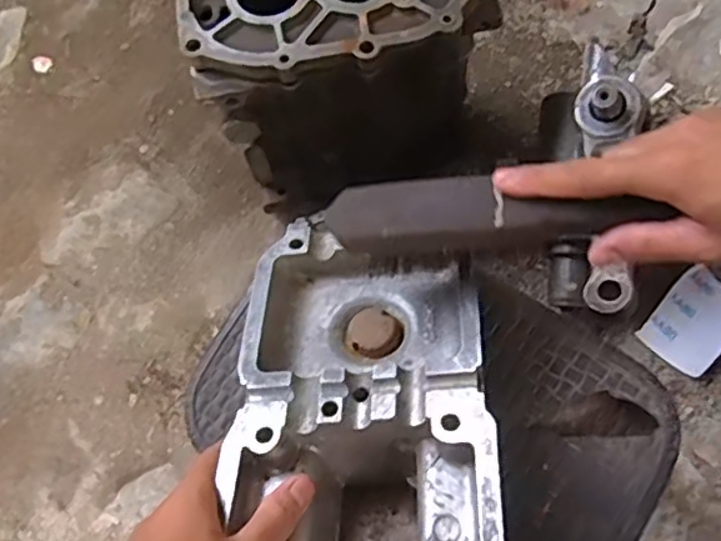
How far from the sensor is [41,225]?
0.843m

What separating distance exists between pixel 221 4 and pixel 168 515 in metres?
0.454

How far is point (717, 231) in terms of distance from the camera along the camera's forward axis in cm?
32.0

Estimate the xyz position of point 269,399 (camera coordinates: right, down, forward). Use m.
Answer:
(-0.049, 0.070, 0.384)

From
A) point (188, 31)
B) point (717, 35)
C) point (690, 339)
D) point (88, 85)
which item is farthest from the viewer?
point (88, 85)

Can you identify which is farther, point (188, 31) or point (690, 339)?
point (690, 339)

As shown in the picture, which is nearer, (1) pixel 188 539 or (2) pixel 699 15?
(1) pixel 188 539

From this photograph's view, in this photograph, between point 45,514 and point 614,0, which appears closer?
point 45,514

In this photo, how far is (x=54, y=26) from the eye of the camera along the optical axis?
935 mm

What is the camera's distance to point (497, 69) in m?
0.843

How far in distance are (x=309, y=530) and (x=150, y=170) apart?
0.591 meters

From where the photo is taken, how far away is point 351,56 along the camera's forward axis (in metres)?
0.581

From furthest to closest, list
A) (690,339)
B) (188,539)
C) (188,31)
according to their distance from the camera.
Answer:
(690,339) > (188,31) > (188,539)

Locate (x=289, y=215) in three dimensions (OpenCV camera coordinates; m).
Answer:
(-0.080, -0.062, 0.796)

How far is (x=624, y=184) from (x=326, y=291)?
0.645 feet

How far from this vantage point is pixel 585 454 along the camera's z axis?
1.310ft

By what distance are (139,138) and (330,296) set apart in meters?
0.517

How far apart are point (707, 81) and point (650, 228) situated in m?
0.528

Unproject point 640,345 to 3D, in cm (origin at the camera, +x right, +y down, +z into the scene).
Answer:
(28.3, 7.6, 70.0)

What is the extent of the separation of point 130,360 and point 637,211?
0.601m

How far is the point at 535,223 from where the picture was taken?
359 mm

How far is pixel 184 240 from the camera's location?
82.2 cm

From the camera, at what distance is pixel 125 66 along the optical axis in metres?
0.906
